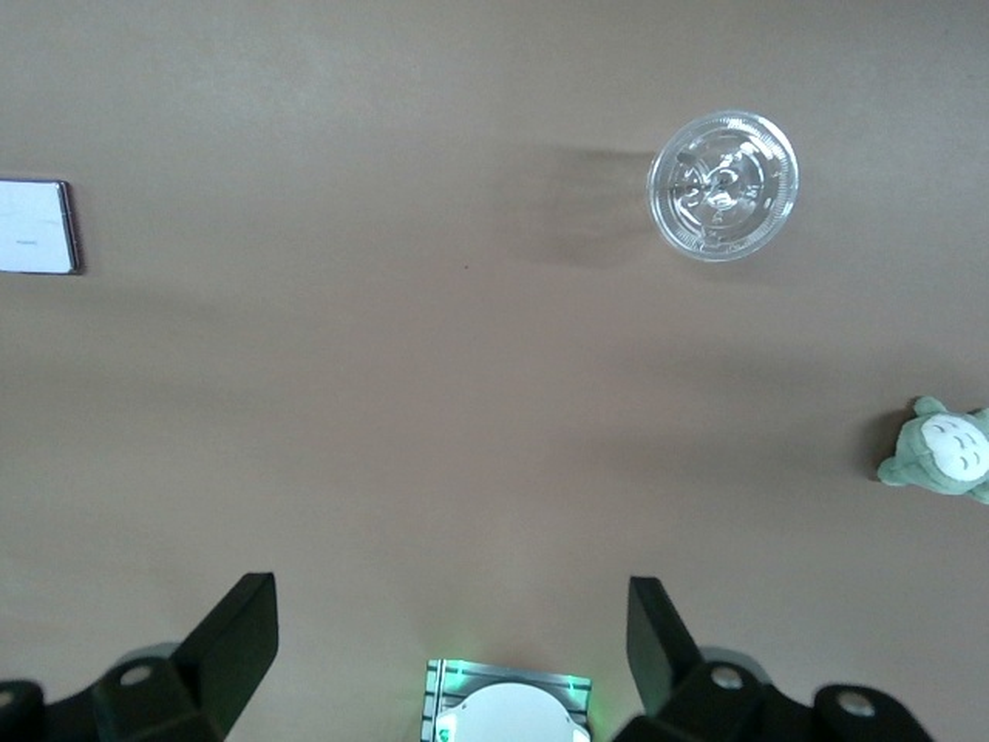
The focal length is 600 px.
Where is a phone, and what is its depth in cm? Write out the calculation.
Pixel: (36, 226)
Opposite edges: (40, 180), (40, 274)
Span in the image = 274 - 180 = 94 px
Physical span ≈ 8.8 cm
Depth = focal length × physical span / span in the image = 600 × 8.8 / 94 = 56.2 cm
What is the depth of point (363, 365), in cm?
60.3
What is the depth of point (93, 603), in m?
0.709
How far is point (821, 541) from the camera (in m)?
0.637
